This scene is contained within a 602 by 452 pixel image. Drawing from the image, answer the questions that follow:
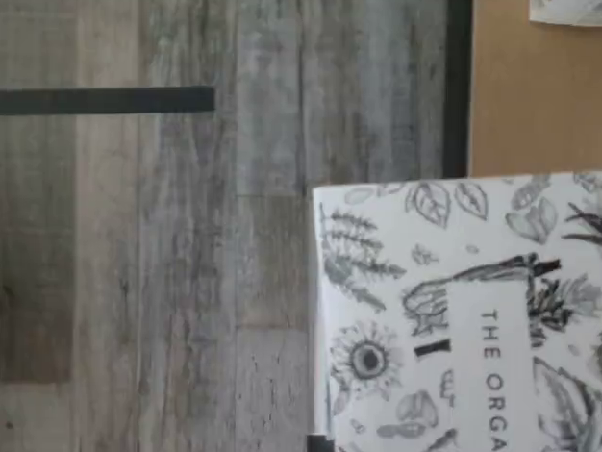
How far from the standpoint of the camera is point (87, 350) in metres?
0.43

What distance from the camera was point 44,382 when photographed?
1.410 ft

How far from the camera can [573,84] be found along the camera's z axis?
34.9cm

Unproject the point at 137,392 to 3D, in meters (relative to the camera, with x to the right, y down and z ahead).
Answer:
(-0.120, 0.123, 0.428)

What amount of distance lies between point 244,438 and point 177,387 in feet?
0.20

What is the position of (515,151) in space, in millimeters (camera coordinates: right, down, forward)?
(129, -45, 350)

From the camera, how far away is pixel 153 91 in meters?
0.43

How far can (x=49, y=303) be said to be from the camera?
1.415 ft

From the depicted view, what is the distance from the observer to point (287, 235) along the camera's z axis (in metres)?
0.43

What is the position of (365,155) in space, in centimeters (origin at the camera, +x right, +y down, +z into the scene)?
(4.8, -5.2, 42.7)

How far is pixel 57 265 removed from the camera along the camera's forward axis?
43.2 centimetres

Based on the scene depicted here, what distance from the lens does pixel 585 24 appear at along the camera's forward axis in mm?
340

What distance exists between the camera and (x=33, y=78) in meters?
0.43

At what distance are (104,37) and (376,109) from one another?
207mm

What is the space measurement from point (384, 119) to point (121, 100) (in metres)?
0.19

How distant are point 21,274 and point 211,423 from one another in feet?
0.58

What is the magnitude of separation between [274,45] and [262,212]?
0.12m

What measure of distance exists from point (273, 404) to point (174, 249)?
135 mm
